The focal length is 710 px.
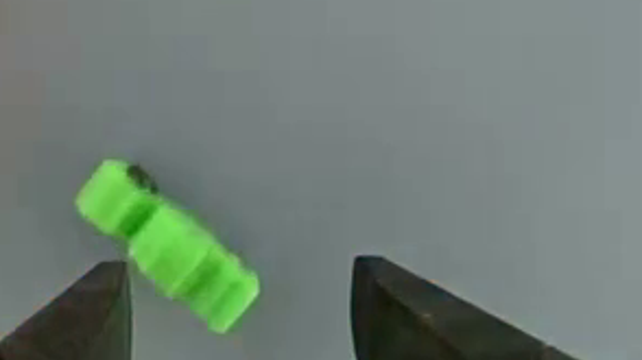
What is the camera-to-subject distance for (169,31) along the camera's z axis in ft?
0.406

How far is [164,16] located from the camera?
0.404 ft

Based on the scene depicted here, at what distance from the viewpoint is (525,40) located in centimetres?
13.8

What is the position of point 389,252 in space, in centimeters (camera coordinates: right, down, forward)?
(1.2, 1.3, 13.9)

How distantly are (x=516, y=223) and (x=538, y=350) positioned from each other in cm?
6.6

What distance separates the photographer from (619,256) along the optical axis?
149 millimetres

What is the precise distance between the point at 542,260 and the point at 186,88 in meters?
0.075

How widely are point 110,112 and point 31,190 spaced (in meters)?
0.021

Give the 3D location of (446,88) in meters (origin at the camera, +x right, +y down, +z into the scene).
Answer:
(0.022, -0.017, 0.136)

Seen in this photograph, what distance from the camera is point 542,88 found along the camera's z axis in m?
0.140

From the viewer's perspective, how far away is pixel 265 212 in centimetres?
13.3

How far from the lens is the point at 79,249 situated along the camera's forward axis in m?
0.126

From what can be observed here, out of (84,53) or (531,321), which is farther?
(531,321)

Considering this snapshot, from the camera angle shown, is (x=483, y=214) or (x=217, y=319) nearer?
(x=217, y=319)

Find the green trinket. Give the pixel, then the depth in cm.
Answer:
[167, 247], 11.5 cm

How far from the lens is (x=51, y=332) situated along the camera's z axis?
0.244 ft

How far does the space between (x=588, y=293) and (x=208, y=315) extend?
0.245 ft
